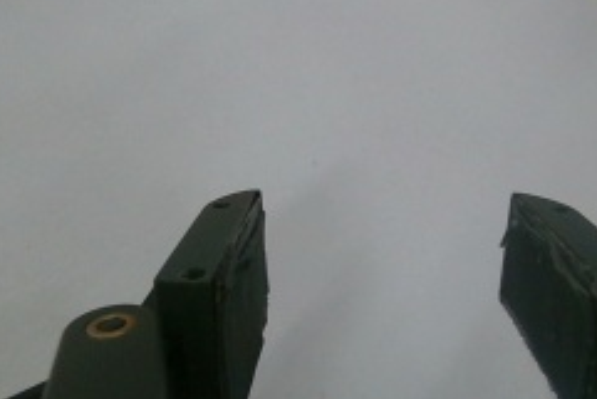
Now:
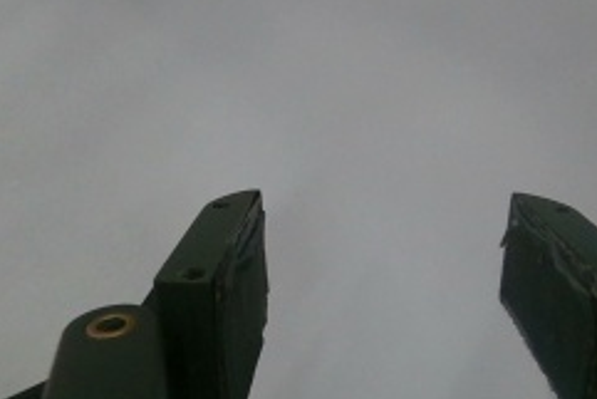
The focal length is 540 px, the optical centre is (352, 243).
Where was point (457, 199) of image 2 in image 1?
[530, 167]
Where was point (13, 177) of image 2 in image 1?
[75, 108]
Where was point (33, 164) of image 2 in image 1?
[95, 96]
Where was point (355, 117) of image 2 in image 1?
[428, 73]
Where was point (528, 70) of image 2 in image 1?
out of view
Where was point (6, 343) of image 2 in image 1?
[63, 278]
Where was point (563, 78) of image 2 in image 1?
out of view
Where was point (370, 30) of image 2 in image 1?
out of view
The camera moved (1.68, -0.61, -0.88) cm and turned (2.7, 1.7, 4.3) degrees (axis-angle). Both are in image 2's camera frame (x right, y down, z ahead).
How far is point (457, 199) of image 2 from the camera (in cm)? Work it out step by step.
Same point in image 1: (530, 167)
Lens distortion: small
Without the rotation = (530, 167) rotated by (-2.7, -1.7, -4.3) degrees = (506, 181)
Shift in x = 506 − 457 = 49 px
Pixels from centre = 506 − 352 = 154 px
Depth = (focal length × move right − pixels from centre × move ahead) / shift = (540 × 1.68 − 154 × (-0.88)) / 49 = (907.2 − (-135.52)) / 49 = 1042.72 / 49 = 21.3 cm
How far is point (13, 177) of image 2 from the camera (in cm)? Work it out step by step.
Same point in image 1: (75, 108)
Lens distortion: small
Without the rotation = (75, 108) rotated by (-2.7, -1.7, -4.3) degrees = (49, 155)
Shift in x = 49 − 13 = 36 px
Pixels from centre = 49 − 352 = -303 px
Depth = (focal length × move right − pixels from centre × move ahead) / shift = (540 × 1.68 − (-303) × (-0.88)) / 36 = (907.2 − 266.64) / 36 = 640.56 / 36 = 17.8 cm
